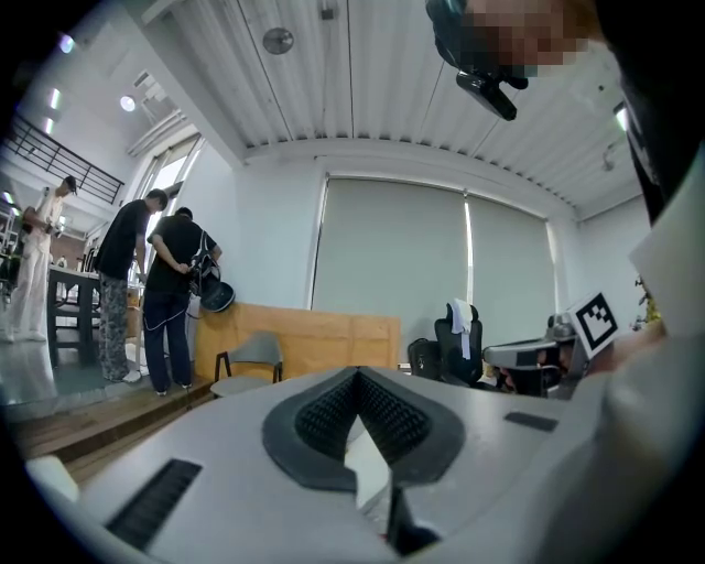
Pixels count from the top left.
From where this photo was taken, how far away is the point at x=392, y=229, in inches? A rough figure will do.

69 in

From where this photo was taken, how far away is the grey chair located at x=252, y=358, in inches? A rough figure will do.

47 in

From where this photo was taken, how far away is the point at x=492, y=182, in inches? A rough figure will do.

62 in

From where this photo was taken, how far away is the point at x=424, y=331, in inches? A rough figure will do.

63 in

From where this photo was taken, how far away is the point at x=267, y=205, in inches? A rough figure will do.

63 in

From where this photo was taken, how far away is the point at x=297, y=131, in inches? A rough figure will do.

58 in

